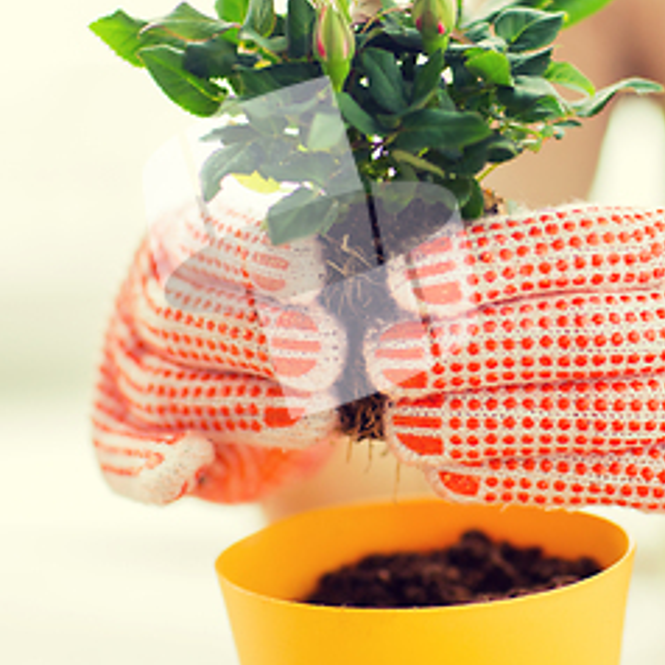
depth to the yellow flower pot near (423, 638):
368 mm
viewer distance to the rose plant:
376 mm
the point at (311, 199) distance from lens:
375 mm
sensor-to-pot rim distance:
367 mm
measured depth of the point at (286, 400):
396 mm
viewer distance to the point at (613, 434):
388 mm
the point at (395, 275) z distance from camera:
385 mm
